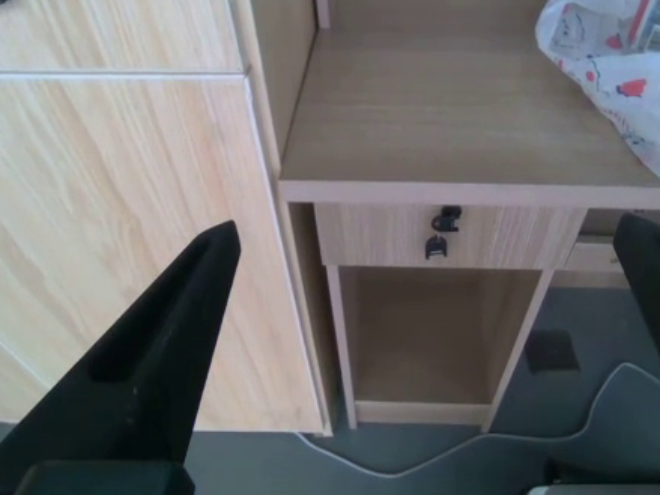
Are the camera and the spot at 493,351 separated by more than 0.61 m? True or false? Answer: true
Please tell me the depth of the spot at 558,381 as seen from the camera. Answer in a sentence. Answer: The spot at 558,381 sits 1.039 m from the camera.
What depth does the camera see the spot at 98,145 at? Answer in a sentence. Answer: Measured from the camera, the spot at 98,145 is 0.483 m away.
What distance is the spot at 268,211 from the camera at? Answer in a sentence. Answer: Measured from the camera, the spot at 268,211 is 0.524 m away.
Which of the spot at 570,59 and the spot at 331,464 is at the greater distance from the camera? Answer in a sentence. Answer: Comparing the spot at 331,464 and the spot at 570,59, the more distant object is the spot at 331,464.
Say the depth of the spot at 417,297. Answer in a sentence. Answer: The distance from the camera to the spot at 417,297 is 1.069 m.
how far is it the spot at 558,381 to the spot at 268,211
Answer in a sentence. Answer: The spot at 558,381 and the spot at 268,211 sit about 0.838 m from each other.
